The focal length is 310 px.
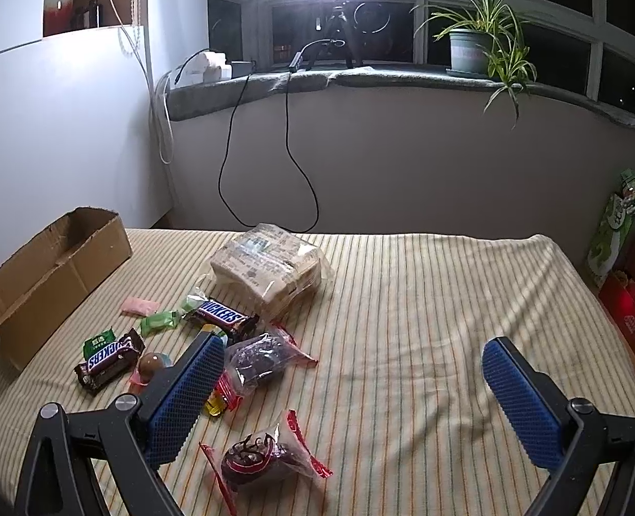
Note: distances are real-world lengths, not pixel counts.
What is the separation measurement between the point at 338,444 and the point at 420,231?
0.597 metres

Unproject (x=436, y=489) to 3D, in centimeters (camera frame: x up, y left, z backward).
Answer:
(-14.7, -6.9, -14.7)

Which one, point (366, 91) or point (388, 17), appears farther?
point (388, 17)

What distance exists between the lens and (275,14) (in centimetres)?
108.9

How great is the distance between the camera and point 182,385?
0.260 ft

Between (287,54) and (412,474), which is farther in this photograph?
(287,54)

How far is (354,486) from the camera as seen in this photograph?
0.157 m

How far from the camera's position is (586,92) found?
90.8cm

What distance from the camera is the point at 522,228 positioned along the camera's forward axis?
2.103ft

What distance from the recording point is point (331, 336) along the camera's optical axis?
0.875 feet

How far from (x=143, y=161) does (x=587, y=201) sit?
111.0cm

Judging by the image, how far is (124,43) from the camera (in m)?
0.487

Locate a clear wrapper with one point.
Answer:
[257,459]

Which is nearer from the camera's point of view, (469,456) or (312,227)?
(469,456)

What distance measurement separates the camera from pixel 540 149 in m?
0.522

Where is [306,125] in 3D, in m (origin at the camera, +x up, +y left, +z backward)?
(0.273, 0.026, -0.610)

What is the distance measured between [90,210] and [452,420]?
21.15 inches

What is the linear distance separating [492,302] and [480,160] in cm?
42.7
